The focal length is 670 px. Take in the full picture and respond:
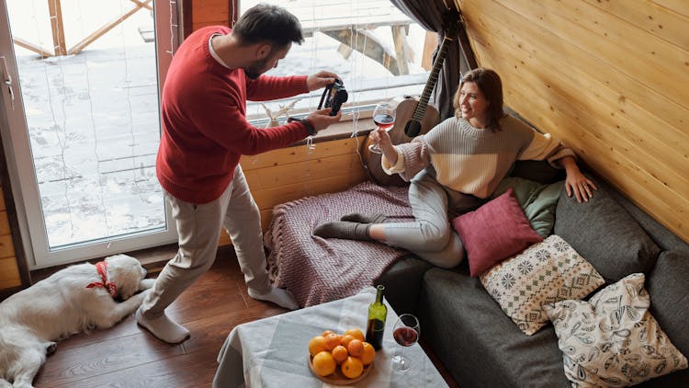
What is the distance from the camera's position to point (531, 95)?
2.95 metres

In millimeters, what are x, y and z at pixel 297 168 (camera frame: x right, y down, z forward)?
(-241, -129, 3404)

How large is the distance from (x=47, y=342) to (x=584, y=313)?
214 centimetres

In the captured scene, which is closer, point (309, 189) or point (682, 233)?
point (682, 233)

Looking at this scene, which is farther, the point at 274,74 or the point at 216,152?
the point at 274,74

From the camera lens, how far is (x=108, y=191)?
10.3ft

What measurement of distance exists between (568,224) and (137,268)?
1.89 m

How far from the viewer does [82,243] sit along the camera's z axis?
3203mm

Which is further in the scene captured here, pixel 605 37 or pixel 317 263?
pixel 317 263

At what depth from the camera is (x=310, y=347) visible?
2152 mm

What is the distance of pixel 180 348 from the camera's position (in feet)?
9.40

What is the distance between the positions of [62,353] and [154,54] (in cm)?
133

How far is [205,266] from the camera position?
274 centimetres

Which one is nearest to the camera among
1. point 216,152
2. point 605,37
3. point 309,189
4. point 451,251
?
point 605,37

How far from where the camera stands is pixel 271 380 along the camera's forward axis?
2109 mm

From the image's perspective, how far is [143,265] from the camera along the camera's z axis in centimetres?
326

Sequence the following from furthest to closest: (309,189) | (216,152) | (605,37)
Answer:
(309,189) → (216,152) → (605,37)

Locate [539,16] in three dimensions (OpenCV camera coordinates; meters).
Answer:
(0.69, -0.63, 2.36)

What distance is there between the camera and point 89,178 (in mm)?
3053

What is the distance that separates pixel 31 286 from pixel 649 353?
2.49 m

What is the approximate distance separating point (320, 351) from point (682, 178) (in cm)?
136

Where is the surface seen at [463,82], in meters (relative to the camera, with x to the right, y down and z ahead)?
(0.51, -0.48, 2.85)

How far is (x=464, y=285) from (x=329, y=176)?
3.41 feet
